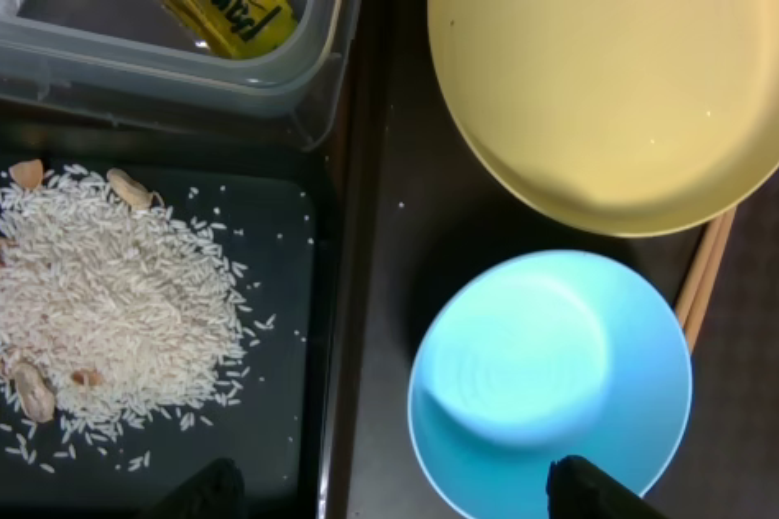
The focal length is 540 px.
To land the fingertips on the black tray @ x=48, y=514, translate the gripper 157 millimeters left, 123 millimeters down and 101 millimeters forward.
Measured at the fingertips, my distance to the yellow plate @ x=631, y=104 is 227 millimeters.
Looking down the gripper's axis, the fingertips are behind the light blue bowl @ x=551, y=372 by 147 millimeters.
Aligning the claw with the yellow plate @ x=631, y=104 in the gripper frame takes 112 millimeters right and 44 millimeters up.
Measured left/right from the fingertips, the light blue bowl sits 77 millimeters right.
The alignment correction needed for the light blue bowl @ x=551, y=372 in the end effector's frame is 77 millimeters right and 75 millimeters down.
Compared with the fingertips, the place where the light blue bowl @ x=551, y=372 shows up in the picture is higher.
